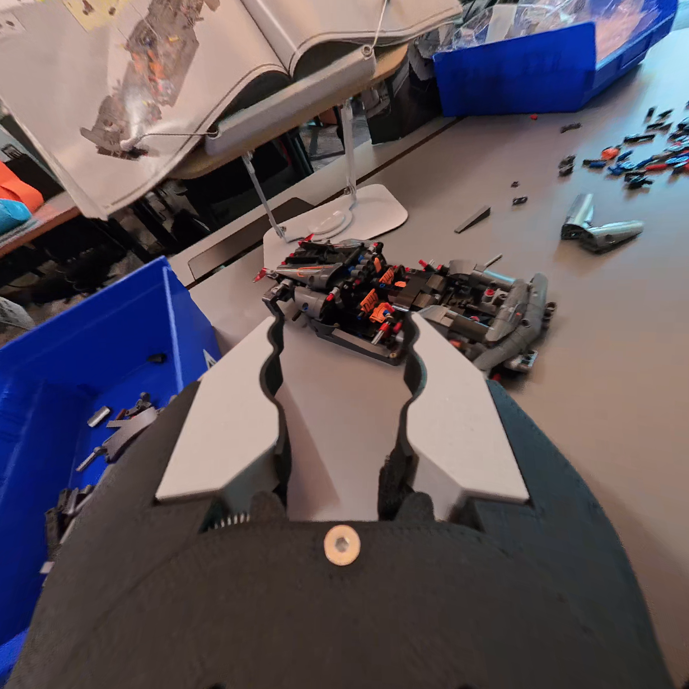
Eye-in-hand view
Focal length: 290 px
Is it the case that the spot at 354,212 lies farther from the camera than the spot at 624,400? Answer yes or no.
yes
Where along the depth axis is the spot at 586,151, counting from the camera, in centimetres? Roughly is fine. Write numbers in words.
thirty-eight centimetres
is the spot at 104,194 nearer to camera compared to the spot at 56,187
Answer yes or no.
yes
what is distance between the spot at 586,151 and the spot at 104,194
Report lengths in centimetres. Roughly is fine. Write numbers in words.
fifty-eight centimetres
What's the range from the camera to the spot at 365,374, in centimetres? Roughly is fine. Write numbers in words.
twenty-seven centimetres
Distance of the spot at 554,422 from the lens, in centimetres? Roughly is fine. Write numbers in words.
twenty centimetres
